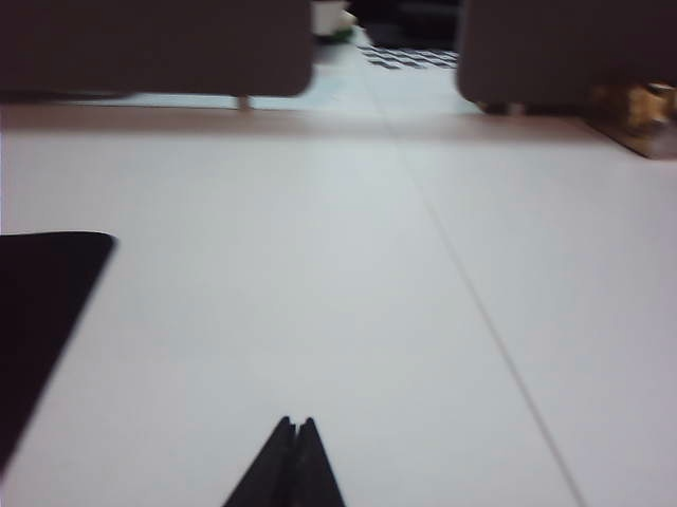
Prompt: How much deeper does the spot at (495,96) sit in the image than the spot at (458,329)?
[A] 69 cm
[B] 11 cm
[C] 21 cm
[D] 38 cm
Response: D

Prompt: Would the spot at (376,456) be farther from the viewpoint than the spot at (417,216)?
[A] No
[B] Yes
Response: A

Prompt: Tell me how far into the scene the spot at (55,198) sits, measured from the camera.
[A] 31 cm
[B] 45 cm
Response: B

